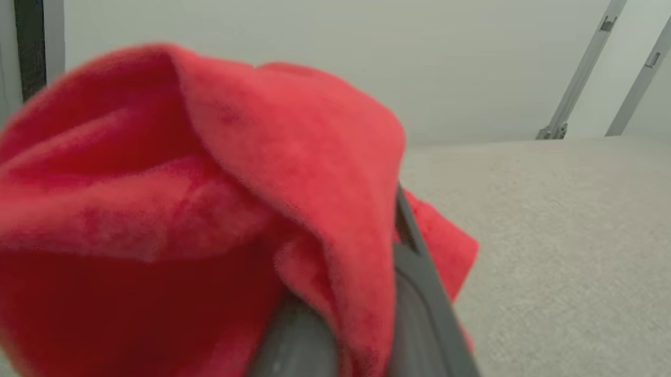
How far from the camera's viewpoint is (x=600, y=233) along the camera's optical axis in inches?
14.19

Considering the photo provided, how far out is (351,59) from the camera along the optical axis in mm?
702

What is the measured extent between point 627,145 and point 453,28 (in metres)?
0.359

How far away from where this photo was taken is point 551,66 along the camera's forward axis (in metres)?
1.047

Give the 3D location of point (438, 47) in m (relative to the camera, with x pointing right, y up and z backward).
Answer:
(0.188, 0.259, -0.794)

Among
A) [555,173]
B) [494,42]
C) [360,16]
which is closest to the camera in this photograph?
[555,173]

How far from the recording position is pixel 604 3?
101.9 cm

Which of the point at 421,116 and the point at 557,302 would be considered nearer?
the point at 557,302

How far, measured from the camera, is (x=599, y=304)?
0.283 meters

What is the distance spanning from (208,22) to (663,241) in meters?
0.541

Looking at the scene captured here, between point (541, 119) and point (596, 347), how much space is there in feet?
3.466

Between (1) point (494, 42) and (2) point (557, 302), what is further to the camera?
(1) point (494, 42)

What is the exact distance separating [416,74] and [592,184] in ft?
1.409

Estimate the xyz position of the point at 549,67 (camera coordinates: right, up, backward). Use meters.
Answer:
(0.524, 0.297, -1.047)

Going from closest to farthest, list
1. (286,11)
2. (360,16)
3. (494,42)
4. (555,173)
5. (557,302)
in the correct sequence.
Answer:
1. (557,302)
2. (555,173)
3. (286,11)
4. (360,16)
5. (494,42)

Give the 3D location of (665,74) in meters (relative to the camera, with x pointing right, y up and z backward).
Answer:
(0.735, 0.253, -0.925)

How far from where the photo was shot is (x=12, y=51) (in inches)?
18.25

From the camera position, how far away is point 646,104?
0.982 metres

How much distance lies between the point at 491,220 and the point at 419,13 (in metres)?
0.496

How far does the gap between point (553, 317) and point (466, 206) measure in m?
0.114

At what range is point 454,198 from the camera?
1.192ft

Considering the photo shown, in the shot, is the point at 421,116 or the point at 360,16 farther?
the point at 421,116

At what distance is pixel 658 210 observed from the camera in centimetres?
42.4
